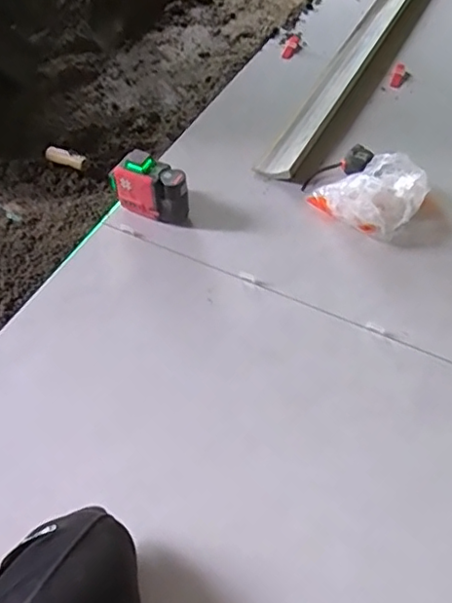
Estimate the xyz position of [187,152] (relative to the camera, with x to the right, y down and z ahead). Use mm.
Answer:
(-82, -319, 1248)

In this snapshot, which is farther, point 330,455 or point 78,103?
point 78,103

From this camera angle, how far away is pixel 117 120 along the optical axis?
1.478 metres

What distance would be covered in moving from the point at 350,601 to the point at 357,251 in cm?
57.3

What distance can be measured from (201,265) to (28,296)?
307 millimetres

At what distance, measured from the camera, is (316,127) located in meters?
1.265

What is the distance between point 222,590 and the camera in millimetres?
712

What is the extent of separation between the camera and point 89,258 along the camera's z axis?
3.508ft

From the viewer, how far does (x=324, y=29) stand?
1533 mm

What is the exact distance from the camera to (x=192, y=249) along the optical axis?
3.498 ft

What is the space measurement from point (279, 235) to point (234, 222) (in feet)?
0.295

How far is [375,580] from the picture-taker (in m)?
0.735

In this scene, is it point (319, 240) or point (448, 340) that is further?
point (319, 240)

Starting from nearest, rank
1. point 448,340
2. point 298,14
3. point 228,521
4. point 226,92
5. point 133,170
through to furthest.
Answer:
point 228,521
point 448,340
point 133,170
point 226,92
point 298,14

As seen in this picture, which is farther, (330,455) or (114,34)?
(114,34)

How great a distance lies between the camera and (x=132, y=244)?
1.081 metres

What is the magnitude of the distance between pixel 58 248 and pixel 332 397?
22.32 inches

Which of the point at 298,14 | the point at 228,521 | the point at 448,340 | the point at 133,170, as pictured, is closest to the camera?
the point at 228,521

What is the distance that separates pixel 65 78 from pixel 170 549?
127.5cm

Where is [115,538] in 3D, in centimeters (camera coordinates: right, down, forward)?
(-12.0, 25.7, 63.8)

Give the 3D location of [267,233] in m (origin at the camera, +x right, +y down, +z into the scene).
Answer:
(0.078, -0.129, 1.108)

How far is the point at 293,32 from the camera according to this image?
5.045ft

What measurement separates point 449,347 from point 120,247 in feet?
1.941
